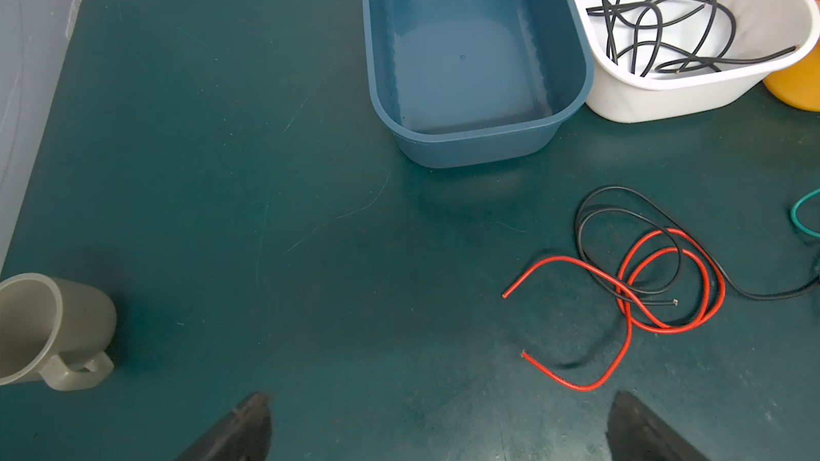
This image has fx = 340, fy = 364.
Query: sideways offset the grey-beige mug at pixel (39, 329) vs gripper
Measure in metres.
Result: Close to 0.297 m left.
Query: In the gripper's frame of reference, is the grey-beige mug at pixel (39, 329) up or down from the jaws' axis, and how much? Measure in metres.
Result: Shift 0.098 m down.
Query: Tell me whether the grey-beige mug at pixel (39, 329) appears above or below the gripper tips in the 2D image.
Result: In the 2D image, the grey-beige mug at pixel (39, 329) is above the gripper tips.
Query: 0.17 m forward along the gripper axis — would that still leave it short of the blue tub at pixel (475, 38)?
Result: yes
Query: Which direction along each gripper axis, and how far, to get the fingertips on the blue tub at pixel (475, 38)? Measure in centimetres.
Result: It's 4.4 cm right, 8.6 cm up and 31.7 cm forward in the gripper's frame.
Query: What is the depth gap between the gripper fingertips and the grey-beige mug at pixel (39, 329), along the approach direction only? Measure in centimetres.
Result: That'd be 13.9 cm.
